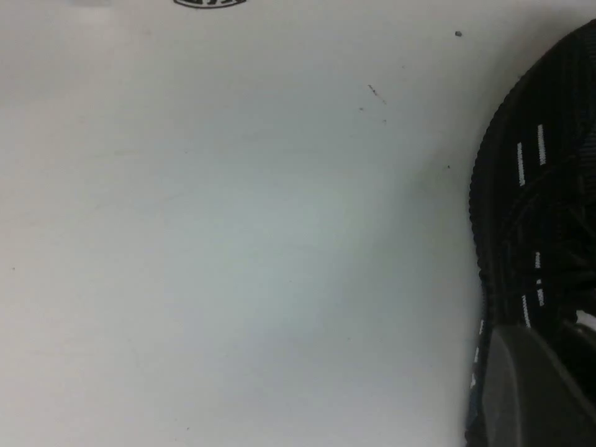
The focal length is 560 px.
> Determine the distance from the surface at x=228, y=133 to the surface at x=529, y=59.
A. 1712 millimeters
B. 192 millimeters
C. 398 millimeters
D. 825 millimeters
B.
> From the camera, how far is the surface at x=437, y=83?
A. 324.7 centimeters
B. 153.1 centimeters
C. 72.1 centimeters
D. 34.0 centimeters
D.
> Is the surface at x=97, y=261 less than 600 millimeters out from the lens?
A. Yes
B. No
A.
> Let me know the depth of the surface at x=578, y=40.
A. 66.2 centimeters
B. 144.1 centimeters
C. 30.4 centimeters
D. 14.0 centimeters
C.
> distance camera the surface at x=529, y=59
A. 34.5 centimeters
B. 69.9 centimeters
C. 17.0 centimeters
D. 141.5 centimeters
A.
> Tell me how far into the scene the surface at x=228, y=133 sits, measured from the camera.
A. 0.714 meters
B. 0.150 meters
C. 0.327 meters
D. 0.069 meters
C.
